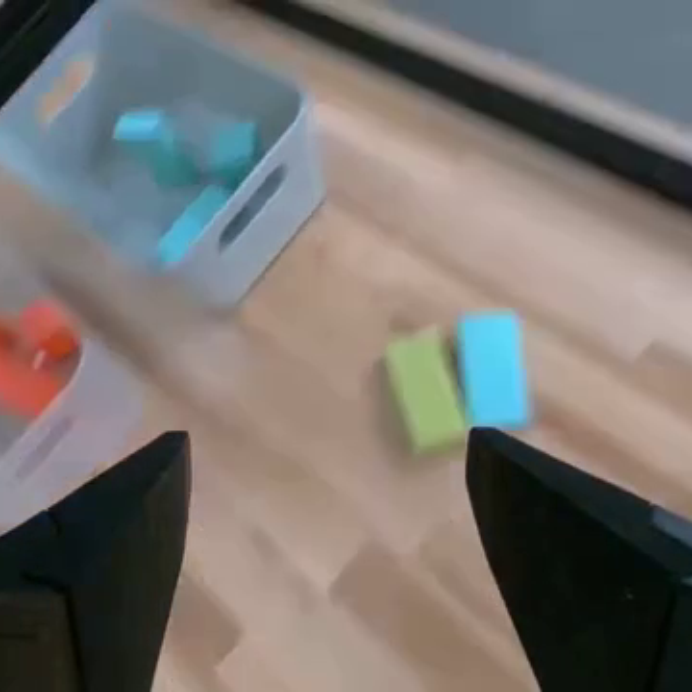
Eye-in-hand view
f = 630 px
point-to-point distance the blue block at 493,385–the green block at 416,356: 4.2 centimeters
approx. length of the green block at 416,356: 6.2 centimeters
the green block at 416,356 grasp width: 3.2 centimeters
sensor-to-green block at 416,356 distance: 33.7 centimeters
